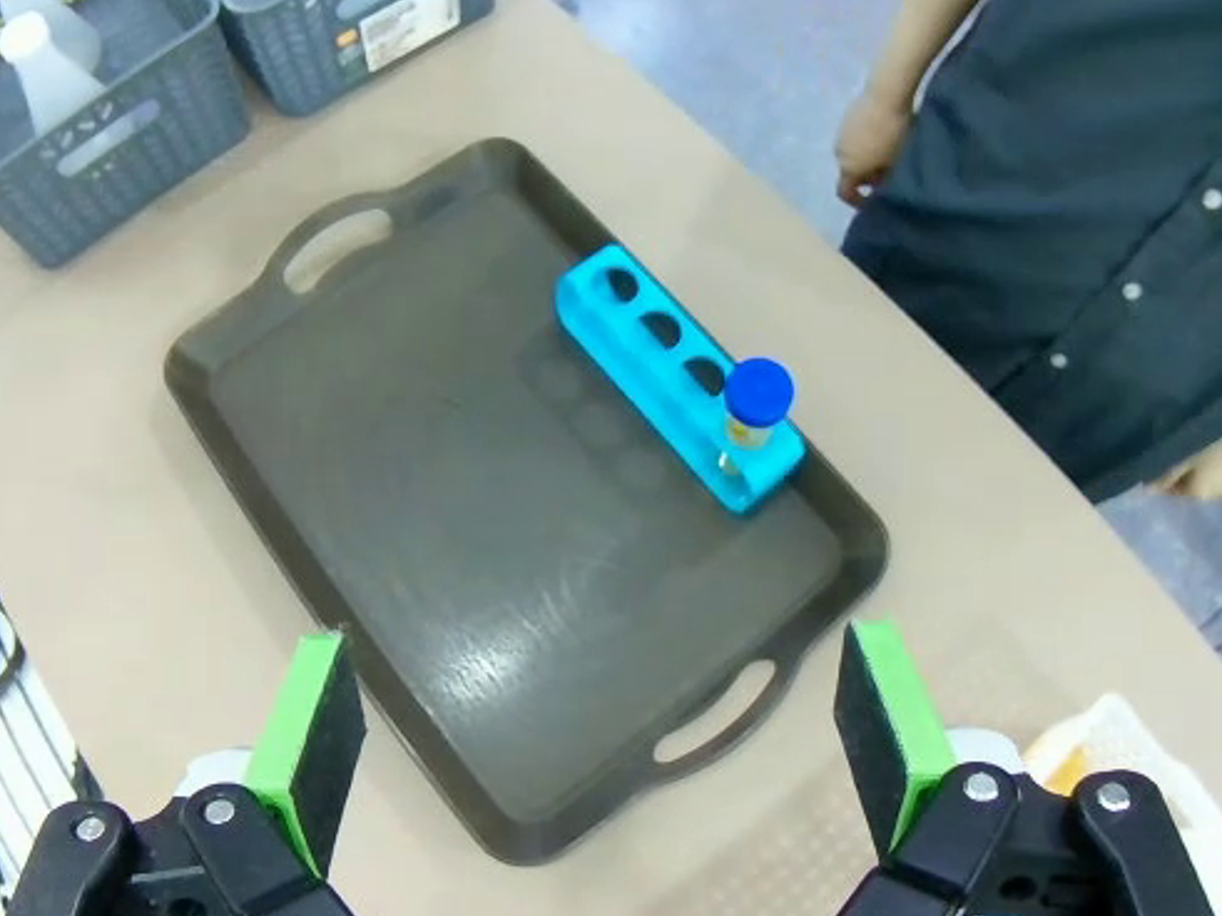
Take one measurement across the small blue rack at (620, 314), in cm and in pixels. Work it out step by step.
Physical span ≈ 17.0 cm
Opposite edges: (575, 269), (775, 484)
Apparent span = √((775 - 575)² + (484 - 269)²) = 294 px
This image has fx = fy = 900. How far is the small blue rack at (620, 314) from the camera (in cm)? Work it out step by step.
Depth = focal length · physical span / apparent span = 900 · 17.0 / 294 = 52.0 cm
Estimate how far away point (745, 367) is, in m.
0.439
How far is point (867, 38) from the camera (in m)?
1.917
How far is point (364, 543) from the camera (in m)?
0.519
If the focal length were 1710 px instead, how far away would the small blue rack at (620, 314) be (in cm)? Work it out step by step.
Depth = focal length · physical span / apparent span = 1710 · 17.0 / 294 = 98.9 cm
